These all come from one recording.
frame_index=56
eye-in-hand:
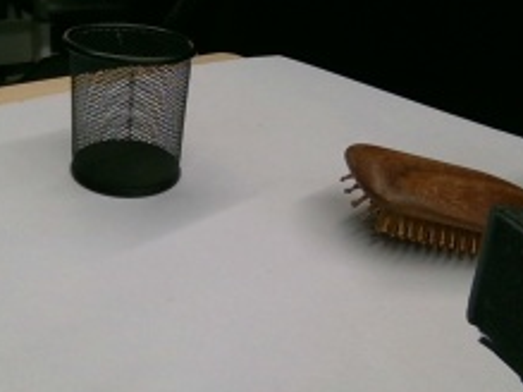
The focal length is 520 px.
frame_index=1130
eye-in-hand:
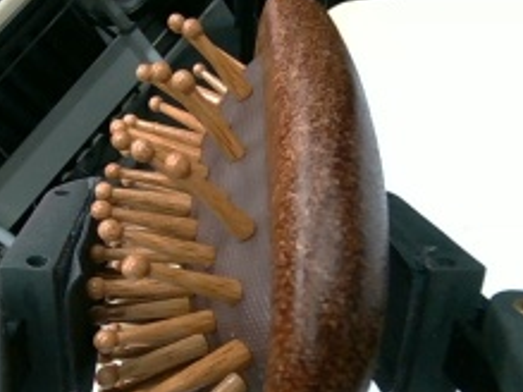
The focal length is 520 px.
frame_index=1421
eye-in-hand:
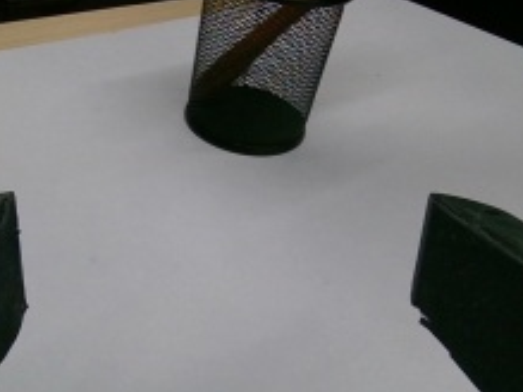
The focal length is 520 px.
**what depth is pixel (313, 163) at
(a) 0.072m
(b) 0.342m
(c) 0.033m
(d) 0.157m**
(b)

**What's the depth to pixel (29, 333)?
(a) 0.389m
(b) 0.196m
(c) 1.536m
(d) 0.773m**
(b)

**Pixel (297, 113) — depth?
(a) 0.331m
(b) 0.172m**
(a)

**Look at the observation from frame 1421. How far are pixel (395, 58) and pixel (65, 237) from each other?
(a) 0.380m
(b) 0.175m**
(a)

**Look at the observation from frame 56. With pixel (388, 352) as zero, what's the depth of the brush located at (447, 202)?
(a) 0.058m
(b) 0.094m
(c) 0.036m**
(a)

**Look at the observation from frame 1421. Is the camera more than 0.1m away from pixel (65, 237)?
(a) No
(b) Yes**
(b)

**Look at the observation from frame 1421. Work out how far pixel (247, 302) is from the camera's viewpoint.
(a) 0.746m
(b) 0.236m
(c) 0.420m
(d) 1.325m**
(b)

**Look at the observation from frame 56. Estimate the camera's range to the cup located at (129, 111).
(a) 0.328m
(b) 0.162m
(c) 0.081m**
(a)

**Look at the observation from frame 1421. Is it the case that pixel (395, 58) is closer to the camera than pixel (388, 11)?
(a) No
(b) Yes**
(b)

